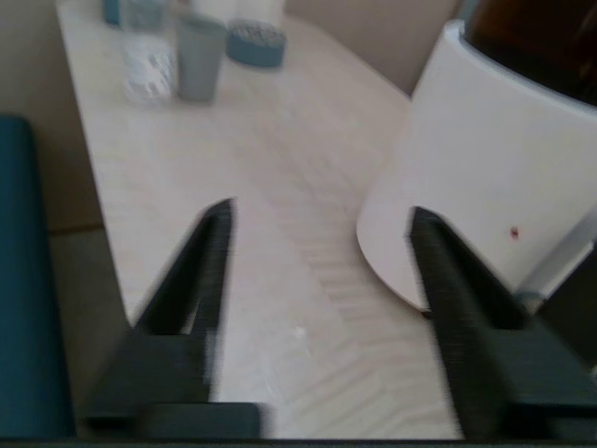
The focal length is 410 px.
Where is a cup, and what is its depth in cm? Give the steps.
Pixel: (199, 30)
Opposite edges: (178, 57), (222, 57)
Size in the image = 222 − 178 = 44 px
Physical size ≈ 6.9 cm
Depth = focal length × physical size / size in the image = 410 × 6.9 / 44 = 64.3 cm
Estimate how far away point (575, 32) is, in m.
0.267
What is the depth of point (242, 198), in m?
0.514
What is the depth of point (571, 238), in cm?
32.9
